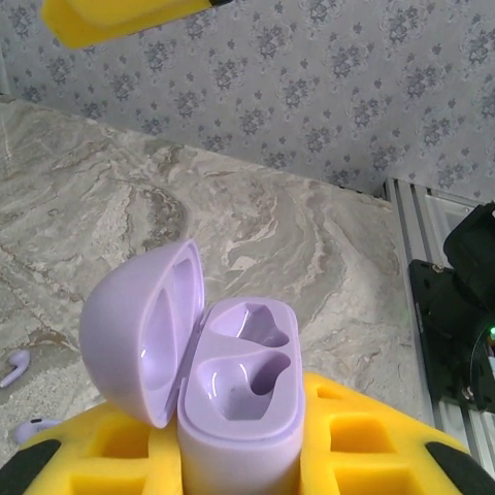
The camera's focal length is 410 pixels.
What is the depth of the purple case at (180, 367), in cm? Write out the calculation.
Real size ≈ 3.7 cm
Opposite edges: (87, 367), (301, 367)
Size in the image = 301 - 87 = 214 px
Depth = focal length · real size / size in the image = 410 · 3.7 / 214 = 7.1 cm
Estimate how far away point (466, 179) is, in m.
0.679
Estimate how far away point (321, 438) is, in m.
0.063
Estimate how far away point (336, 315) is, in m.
0.449
